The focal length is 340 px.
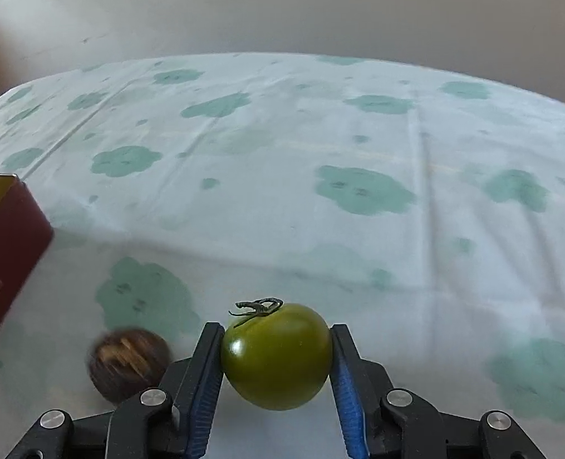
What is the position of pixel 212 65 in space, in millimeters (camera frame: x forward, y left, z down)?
(389, 86, -206)

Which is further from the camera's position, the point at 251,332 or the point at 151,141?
the point at 151,141

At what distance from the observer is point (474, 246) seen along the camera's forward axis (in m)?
0.170

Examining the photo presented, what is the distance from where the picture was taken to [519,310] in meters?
0.140

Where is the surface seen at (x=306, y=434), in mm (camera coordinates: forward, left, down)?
(112, -9, 77)

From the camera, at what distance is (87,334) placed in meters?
0.144

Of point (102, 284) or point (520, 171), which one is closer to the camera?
point (102, 284)

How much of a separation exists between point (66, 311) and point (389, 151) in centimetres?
23.1

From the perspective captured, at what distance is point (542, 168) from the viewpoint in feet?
0.723

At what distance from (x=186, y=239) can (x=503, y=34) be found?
80.3cm

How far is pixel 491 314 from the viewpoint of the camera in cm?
14.0

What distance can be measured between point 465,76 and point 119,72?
46.6cm

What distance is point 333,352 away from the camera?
0.104 metres

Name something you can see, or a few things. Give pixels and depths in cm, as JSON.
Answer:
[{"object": "dark round fruit", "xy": [128, 361], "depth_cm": 11.5}, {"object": "bench", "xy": [384, 145], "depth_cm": 24.1}]

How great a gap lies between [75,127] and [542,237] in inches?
16.72

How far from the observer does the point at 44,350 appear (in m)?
0.136

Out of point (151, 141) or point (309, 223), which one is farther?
point (151, 141)

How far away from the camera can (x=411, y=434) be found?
63 mm
